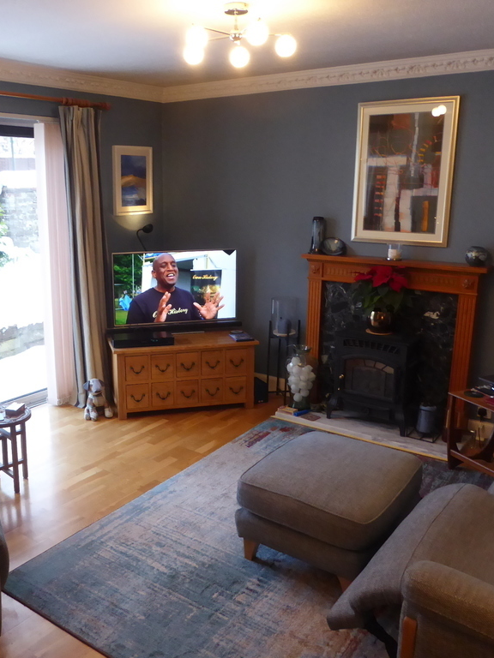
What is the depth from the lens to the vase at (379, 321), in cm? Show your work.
Edge pixels: (379, 310), (379, 334)
Physical size parallel to the image plane ≈ 15.9 cm
Size in the image = 334 - 310 = 24 px
Focal length ≈ 630 px
Distance = focal length × physical size / size in the image = 630 × 15.9 / 24 = 417.4 cm
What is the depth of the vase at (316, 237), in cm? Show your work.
Edge pixels: (320, 216), (316, 253)
Physical size parallel to the image plane ≈ 26.8 cm
Size in the image = √((320 - 316)² + (253 - 216)²) = 37 px
Distance = focal length × physical size / size in the image = 630 × 26.8 / 37 = 456.3 cm
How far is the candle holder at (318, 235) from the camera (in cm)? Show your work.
Edge pixels: (319, 216), (316, 253)
Physical size parallel to the image plane ≈ 26.8 cm
Size in the image = √((319 - 316)² + (253 - 216)²) = 37 px
Distance = focal length × physical size / size in the image = 630 × 26.8 / 37 = 456.3 cm
